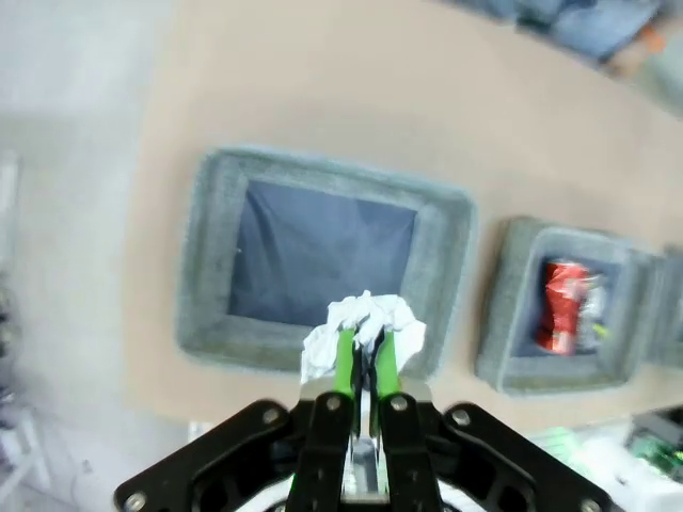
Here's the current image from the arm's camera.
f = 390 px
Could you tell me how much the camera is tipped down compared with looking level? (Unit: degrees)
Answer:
80
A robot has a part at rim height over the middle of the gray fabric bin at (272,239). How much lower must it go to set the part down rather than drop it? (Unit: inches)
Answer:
3.1
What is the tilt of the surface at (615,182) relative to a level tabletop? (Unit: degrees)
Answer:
0
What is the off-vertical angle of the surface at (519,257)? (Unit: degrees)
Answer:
3
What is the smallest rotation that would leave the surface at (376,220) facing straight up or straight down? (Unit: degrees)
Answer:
3
